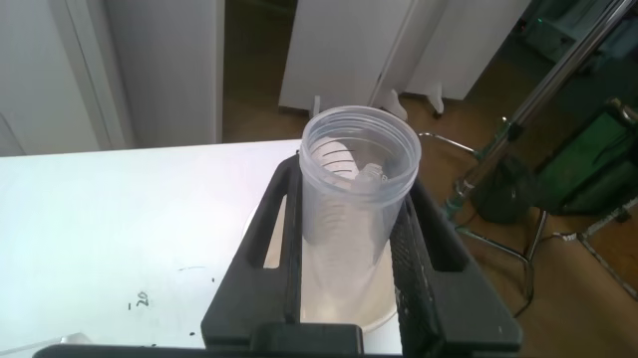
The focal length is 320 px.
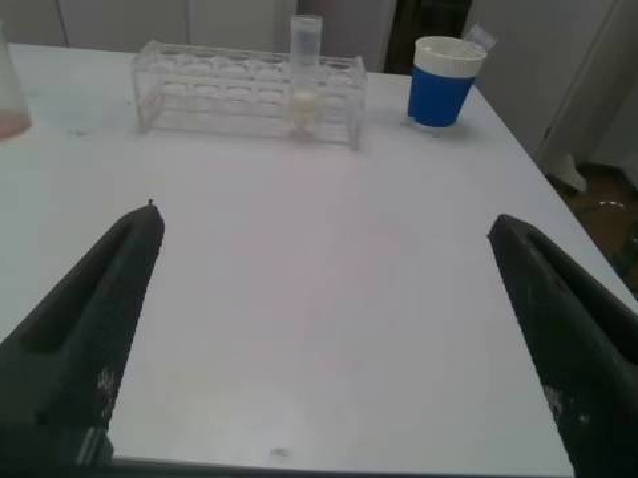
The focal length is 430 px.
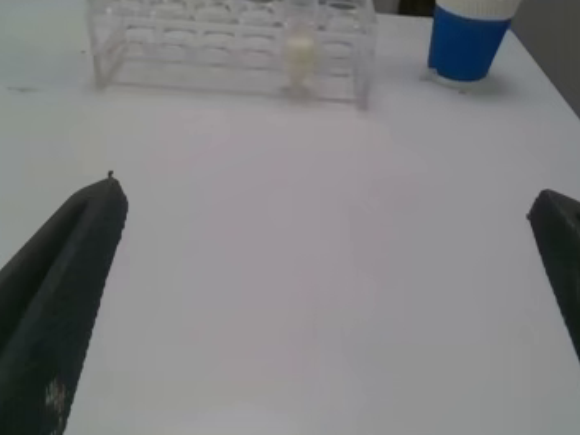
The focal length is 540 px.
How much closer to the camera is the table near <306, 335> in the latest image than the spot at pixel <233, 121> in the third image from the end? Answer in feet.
3.5 ft
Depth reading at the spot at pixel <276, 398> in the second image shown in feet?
0.8 ft
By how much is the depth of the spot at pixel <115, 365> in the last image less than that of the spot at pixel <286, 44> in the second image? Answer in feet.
2.7 ft
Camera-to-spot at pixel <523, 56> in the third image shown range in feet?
1.9 ft
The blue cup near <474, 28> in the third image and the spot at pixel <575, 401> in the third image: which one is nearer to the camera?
the spot at pixel <575, 401> in the third image
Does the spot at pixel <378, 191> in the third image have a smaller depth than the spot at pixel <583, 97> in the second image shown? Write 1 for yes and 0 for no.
1
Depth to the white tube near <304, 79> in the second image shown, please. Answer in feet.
1.5 ft
